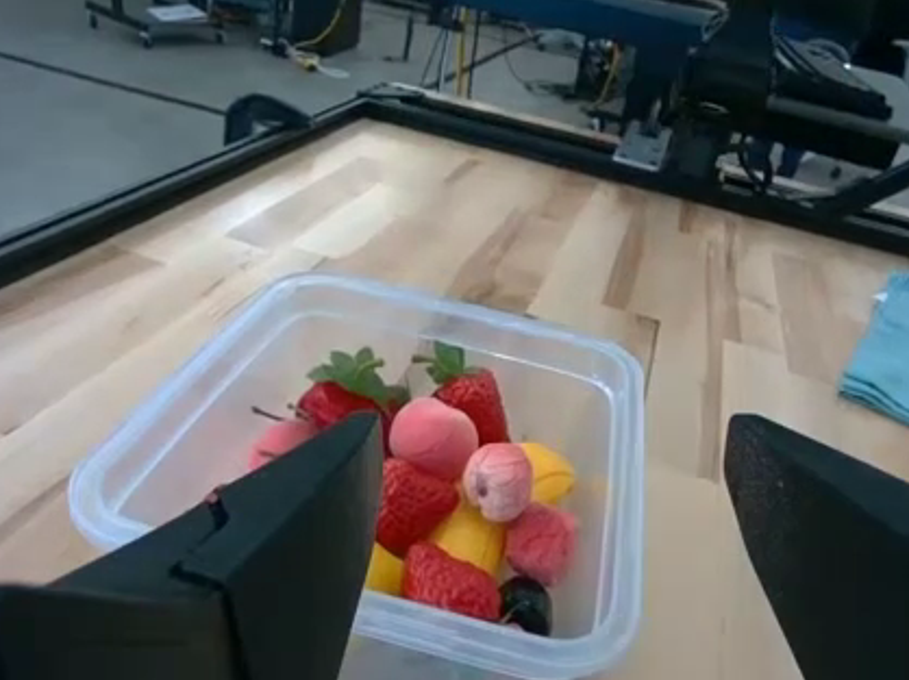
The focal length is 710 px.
Tell me how much farther the gripper must advance to line up with the strawberry located at (470,392). Round it.
=> 8 inches.
Report the distance the yellow round fruit located at (553,472) lies ahead of the fingertips along the gripper's heading. Round it.
=> 7 inches.
Measure how far the yellow round fruit located at (553,472) sits above or below the gripper's centerline in the wrist view. Round it.
=> 5 inches down.
